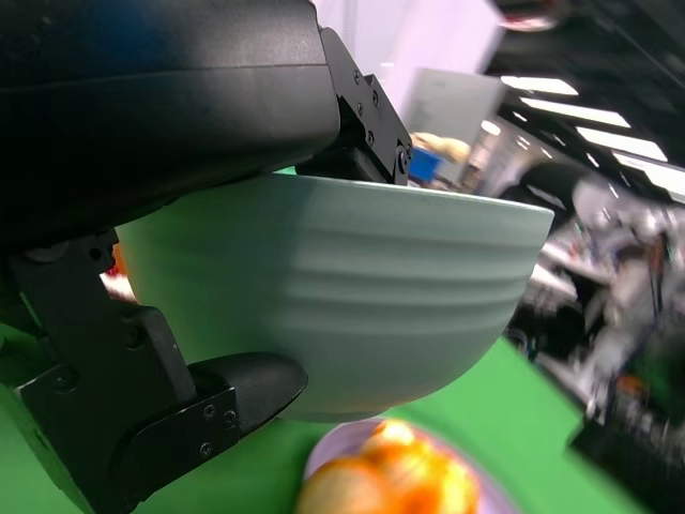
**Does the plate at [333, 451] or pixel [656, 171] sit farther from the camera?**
Pixel [656, 171].

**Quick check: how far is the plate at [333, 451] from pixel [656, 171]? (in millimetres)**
5625 millimetres.

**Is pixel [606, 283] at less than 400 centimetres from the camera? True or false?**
True.

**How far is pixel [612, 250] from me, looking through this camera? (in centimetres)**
260.3 centimetres.

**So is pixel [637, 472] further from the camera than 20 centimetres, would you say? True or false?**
True.

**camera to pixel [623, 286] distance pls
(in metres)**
2.533 metres.

